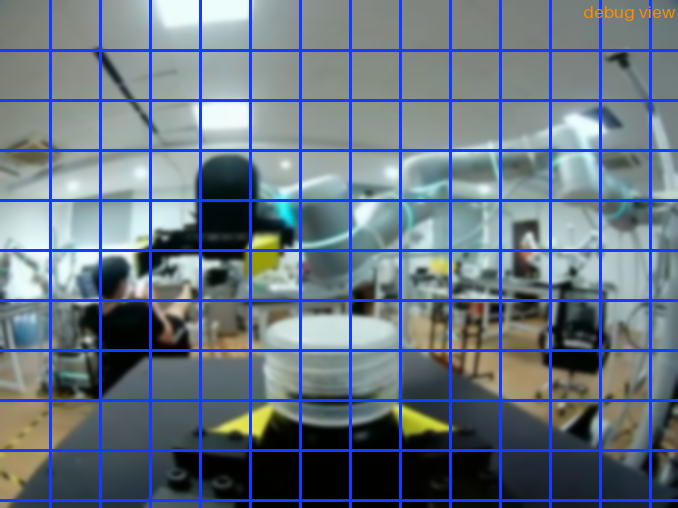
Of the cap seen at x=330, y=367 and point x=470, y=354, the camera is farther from point x=470, y=354.
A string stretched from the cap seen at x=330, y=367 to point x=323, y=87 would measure 242.1 cm.
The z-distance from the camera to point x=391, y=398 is 8.2 cm.
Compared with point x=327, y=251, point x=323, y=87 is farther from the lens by 159.4 cm.
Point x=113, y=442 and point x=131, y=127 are 304.3 cm apart.
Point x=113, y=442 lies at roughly 24.1 cm from the camera.
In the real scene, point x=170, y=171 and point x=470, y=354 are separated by 427.2 cm, point to point.
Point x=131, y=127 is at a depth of 218.8 cm.
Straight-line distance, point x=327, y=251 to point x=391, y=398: 39.8 cm.
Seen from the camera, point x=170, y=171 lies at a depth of 330.9 cm.
